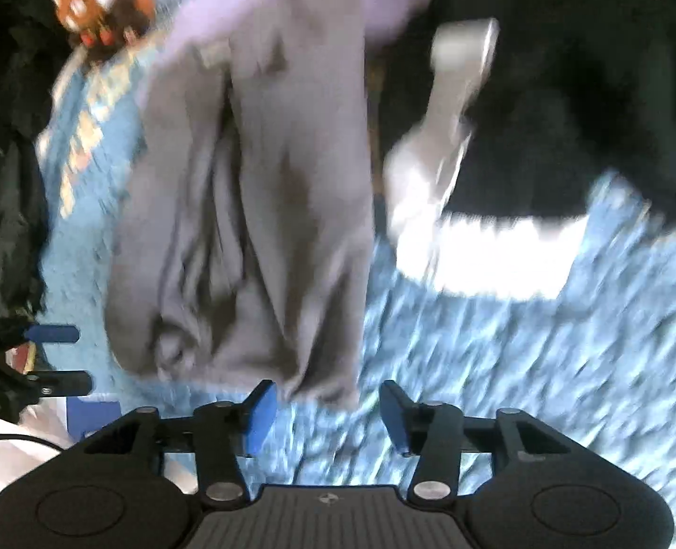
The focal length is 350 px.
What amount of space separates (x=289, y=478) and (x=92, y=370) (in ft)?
1.140

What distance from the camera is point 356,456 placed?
22.2cm

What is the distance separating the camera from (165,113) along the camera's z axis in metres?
0.277

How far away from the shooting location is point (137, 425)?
2.88 inches

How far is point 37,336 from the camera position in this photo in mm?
234

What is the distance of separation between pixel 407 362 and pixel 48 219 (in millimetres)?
656

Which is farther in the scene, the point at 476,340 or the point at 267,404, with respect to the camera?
the point at 476,340

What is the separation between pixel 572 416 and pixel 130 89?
2.214 feet

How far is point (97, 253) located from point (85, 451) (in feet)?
1.497

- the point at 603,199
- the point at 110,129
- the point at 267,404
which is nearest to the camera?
the point at 267,404

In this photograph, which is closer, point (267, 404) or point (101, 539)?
point (101, 539)

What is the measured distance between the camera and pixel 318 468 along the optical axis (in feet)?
0.762

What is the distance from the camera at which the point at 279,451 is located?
0.810ft

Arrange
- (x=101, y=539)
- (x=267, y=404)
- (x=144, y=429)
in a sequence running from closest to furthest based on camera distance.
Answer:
(x=101, y=539)
(x=144, y=429)
(x=267, y=404)

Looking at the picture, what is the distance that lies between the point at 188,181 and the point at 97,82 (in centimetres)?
54.9

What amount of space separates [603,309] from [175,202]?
311 millimetres

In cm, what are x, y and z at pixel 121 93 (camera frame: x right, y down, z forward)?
(-36.1, -31.7, 45.2)

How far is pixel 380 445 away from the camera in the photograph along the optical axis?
0.216 meters

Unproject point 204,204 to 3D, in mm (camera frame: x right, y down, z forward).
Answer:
(-105, -57, 262)

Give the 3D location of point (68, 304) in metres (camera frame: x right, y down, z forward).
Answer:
(-0.418, 0.035, 0.425)

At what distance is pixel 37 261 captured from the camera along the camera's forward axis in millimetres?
458

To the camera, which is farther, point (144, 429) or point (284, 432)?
point (284, 432)

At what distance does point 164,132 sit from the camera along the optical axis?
275 mm
